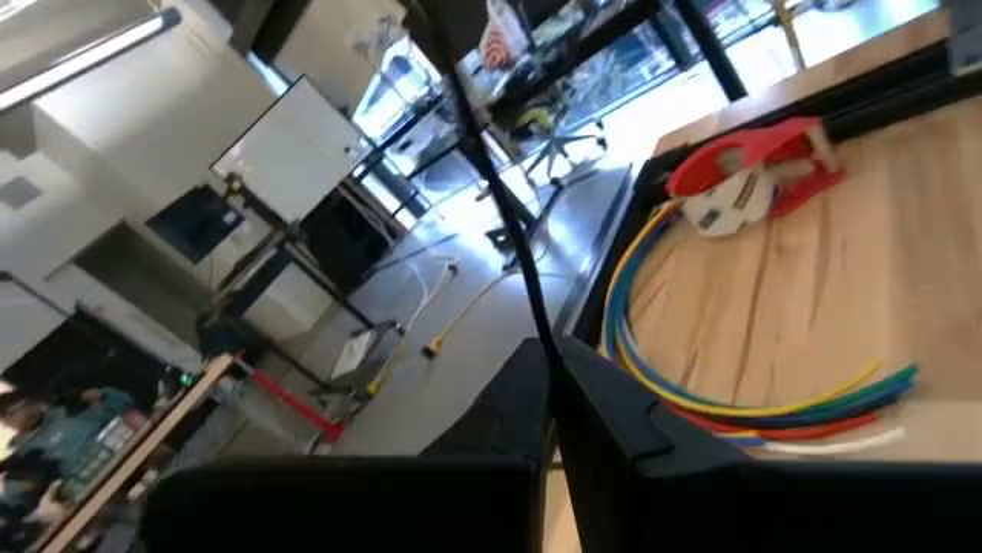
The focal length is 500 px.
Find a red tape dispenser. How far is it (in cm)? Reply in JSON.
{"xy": [755, 174], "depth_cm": 42.0}
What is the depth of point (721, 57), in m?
1.904
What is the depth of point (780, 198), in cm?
43.3
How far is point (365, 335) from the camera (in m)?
3.341
